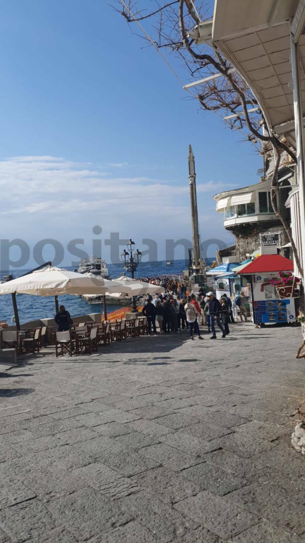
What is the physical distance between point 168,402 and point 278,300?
10667 millimetres

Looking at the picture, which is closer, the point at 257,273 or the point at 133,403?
the point at 133,403

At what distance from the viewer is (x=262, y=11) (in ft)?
15.5

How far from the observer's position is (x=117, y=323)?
1578 centimetres

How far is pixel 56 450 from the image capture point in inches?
200

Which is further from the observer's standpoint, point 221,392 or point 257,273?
point 257,273

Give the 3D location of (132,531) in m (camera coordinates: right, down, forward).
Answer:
(-0.15, 1.96, 3.40)

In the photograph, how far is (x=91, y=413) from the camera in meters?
6.45

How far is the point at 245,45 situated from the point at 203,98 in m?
5.23

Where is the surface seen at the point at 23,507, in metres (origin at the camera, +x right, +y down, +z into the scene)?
(-1.10, 2.02, 3.85)

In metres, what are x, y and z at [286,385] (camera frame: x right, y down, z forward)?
(2.18, 1.85, 7.32)

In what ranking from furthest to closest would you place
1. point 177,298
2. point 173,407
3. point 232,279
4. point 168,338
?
point 177,298
point 232,279
point 168,338
point 173,407

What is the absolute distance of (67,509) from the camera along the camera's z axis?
378cm

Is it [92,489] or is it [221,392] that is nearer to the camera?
[92,489]

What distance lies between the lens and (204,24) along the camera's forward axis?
20.0ft

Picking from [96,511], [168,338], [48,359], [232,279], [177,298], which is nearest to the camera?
[96,511]

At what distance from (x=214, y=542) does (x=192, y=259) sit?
36.6 meters

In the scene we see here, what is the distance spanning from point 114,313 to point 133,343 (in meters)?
12.7

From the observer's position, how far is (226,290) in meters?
22.9

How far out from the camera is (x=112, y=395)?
7398 millimetres

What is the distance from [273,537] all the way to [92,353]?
10044 mm

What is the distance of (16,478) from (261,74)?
222 inches

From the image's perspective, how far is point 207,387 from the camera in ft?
24.8
